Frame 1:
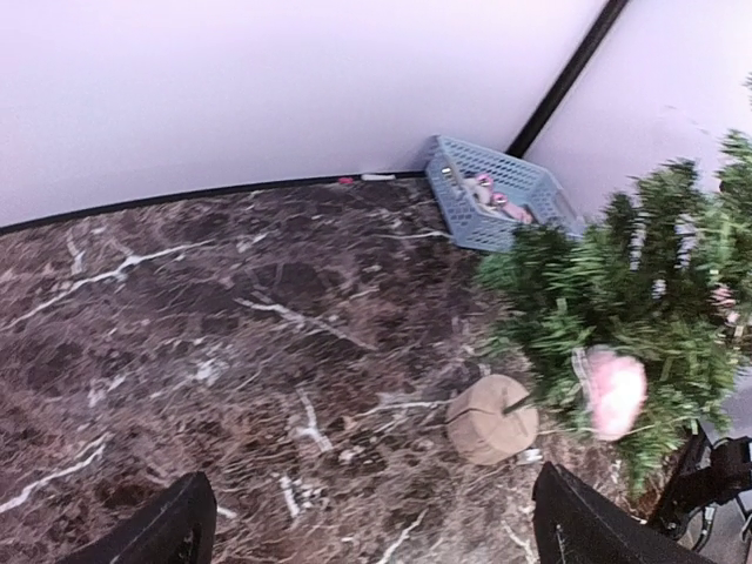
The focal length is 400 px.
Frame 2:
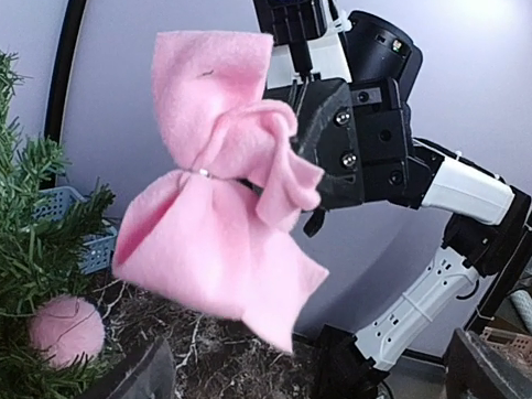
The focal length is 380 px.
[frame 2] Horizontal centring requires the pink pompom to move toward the right.
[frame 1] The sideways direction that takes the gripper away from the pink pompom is left.
